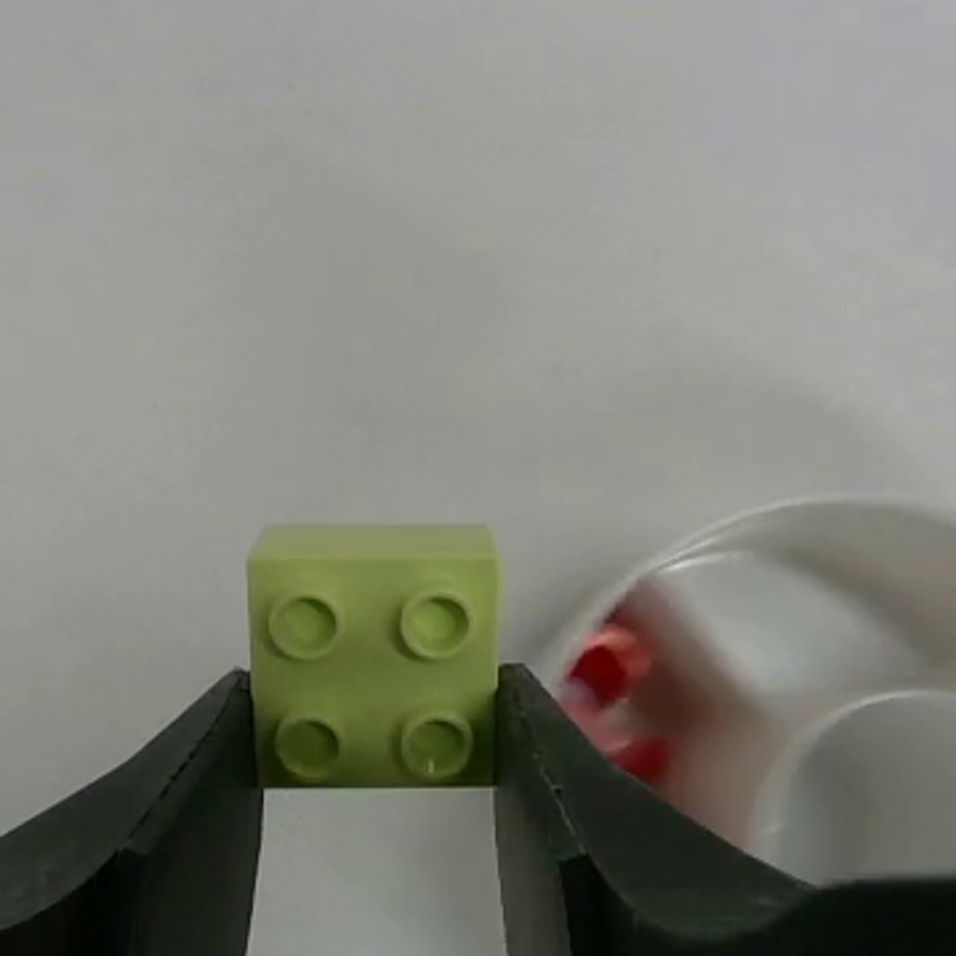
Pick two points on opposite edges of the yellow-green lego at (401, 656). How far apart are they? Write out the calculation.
Real span ~ 3.1 cm
Endpoints: (251, 656), (496, 656)
Apparent span = 496 - 251 = 245 px
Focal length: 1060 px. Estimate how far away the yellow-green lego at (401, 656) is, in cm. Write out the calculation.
Depth = focal length * real span / apparent span = 1060 * 3.1 / 245 = 13.4 cm
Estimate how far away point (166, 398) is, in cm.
32.8
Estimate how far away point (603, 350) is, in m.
0.333
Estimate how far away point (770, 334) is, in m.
0.334
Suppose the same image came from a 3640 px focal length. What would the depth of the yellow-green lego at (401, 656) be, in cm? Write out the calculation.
Depth = focal length * real span / apparent span = 3640 * 3.1 / 245 = 46.1 cm
